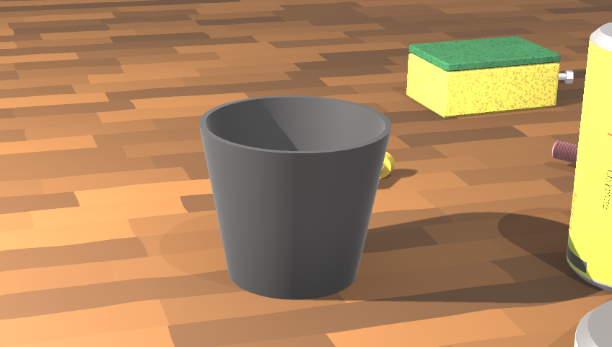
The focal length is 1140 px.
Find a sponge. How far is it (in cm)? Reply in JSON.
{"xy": [482, 76], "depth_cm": 81.2}
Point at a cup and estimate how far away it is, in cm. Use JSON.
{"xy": [294, 196], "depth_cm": 50.6}
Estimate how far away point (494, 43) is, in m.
0.858
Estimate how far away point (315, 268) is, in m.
0.528
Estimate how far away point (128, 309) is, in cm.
52.2
